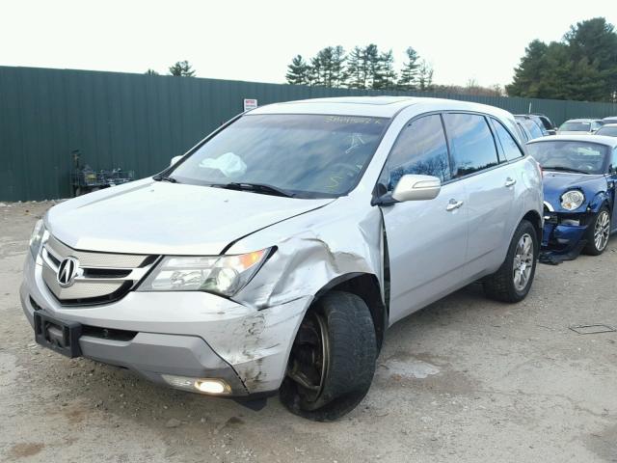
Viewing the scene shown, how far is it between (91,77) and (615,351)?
11.1 m

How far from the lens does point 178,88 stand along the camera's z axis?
13805 mm

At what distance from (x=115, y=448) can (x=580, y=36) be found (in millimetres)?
88042

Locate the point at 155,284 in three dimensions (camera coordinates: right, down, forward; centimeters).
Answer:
(-70, 24, 274)

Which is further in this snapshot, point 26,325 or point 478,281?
point 478,281

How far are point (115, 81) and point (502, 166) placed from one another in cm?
983

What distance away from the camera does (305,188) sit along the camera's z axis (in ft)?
11.7

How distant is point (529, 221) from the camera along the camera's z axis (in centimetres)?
559

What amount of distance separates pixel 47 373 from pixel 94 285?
4.59 ft

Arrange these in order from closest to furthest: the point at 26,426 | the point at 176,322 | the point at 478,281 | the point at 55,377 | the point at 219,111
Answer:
the point at 176,322
the point at 26,426
the point at 55,377
the point at 478,281
the point at 219,111

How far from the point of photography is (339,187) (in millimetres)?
3553

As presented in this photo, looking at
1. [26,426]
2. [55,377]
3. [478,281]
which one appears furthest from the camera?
[478,281]

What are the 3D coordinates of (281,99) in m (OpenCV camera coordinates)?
(-0.74, -3.65, 16.53)

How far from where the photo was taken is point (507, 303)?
5555 millimetres

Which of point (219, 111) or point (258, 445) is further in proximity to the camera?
point (219, 111)

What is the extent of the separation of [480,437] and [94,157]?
1106 cm

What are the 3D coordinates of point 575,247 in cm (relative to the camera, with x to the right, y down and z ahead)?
(331, 20, 739)

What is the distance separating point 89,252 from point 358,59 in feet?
214

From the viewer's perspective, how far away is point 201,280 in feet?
8.95

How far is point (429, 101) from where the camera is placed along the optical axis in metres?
4.52

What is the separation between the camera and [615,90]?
75188mm

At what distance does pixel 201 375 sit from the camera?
2701 mm
